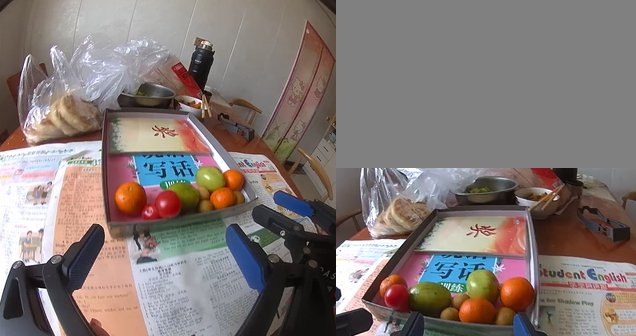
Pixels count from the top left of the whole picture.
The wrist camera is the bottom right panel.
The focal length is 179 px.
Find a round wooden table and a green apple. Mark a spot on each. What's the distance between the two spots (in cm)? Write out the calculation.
Round wooden table: pixel (590, 242), depth ≈ 31.3 cm
Green apple: pixel (482, 284), depth ≈ 20.0 cm
Gap across the image ≈ 24.8 cm
Depth gap = 31.3 - 20.0 = 11.3 cm
Distance = √(gap across the image² + depth gap²) = √(24.8² + 11.3²) = 27.3 cm
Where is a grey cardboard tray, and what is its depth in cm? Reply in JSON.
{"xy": [398, 256], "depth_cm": 29.8}
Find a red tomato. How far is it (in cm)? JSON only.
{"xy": [396, 296], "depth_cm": 18.5}
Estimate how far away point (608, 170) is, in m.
0.753
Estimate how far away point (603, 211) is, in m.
0.422
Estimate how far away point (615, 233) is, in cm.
28.5
